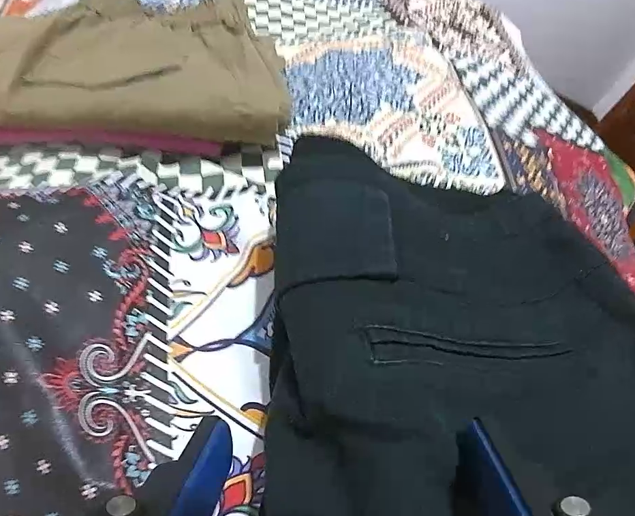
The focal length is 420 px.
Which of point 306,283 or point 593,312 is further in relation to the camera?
point 593,312

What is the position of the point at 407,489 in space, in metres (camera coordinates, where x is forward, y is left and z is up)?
(0.094, -0.023, -0.059)

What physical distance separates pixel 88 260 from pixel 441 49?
1.330ft

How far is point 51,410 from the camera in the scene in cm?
13.8

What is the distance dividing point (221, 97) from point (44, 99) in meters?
0.121

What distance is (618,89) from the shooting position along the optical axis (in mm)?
1744

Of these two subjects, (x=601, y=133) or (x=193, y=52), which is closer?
(x=193, y=52)

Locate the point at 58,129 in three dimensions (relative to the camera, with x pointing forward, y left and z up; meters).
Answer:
(0.229, 0.170, 0.090)

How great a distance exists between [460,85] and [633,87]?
214.9 centimetres

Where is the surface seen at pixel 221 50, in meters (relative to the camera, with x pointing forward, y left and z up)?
(0.287, 0.074, 0.160)

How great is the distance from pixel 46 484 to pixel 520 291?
0.725 feet

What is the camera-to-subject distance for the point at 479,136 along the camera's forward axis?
321 mm

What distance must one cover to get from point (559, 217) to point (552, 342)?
0.324 feet

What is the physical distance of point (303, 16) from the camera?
439mm

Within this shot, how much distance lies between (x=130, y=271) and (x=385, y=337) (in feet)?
0.444

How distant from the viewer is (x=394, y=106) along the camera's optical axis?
311 millimetres

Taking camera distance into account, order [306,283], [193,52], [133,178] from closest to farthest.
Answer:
1. [306,283]
2. [133,178]
3. [193,52]

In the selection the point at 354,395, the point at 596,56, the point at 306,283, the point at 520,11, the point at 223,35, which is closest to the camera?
the point at 354,395

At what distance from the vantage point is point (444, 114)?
1.060 feet

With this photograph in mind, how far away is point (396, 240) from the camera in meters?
0.155

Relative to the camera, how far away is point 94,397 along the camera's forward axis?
0.152 metres

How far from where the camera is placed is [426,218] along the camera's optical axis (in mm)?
175

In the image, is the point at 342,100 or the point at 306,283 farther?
the point at 342,100
